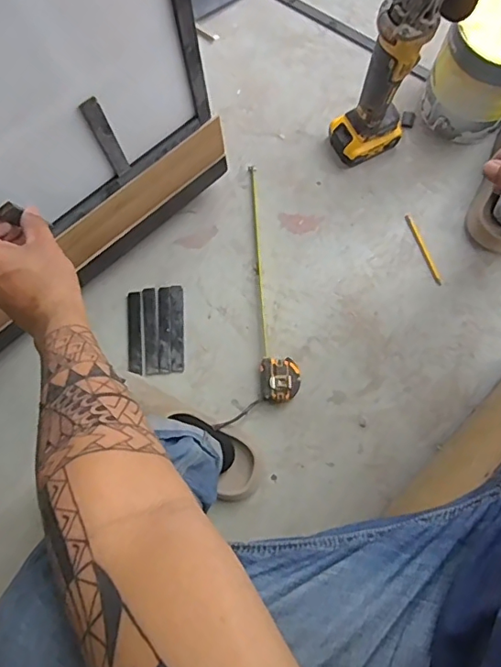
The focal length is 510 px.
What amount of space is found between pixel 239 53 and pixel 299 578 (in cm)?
90.4

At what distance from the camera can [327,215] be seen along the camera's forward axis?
2.904 ft

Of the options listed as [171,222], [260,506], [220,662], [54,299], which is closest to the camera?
[220,662]

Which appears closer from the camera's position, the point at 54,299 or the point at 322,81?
the point at 54,299

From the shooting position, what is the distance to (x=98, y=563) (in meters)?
0.284

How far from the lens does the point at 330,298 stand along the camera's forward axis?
33.62 inches

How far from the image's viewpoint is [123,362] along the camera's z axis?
0.839m

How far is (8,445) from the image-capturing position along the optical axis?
2.732 ft

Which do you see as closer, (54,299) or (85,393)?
(85,393)

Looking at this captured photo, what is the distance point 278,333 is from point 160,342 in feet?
0.639

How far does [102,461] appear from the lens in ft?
1.104

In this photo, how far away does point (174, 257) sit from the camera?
0.874 m

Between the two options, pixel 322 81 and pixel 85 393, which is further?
pixel 322 81

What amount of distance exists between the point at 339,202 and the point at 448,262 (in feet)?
0.702

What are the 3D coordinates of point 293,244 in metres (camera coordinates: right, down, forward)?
(0.075, -0.157, 0.880)

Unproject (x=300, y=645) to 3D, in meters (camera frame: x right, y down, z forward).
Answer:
(0.034, 0.207, 0.359)

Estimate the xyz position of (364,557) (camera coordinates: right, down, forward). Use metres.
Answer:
(0.087, 0.169, 0.401)

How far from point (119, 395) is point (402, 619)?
0.265m

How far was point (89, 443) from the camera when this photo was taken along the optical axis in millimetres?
346

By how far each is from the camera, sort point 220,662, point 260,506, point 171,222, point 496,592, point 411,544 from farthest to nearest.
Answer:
point 171,222 > point 260,506 > point 411,544 > point 496,592 > point 220,662

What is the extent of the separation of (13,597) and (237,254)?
0.621 m

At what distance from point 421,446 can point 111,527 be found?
60.5cm

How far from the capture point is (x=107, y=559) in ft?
0.932
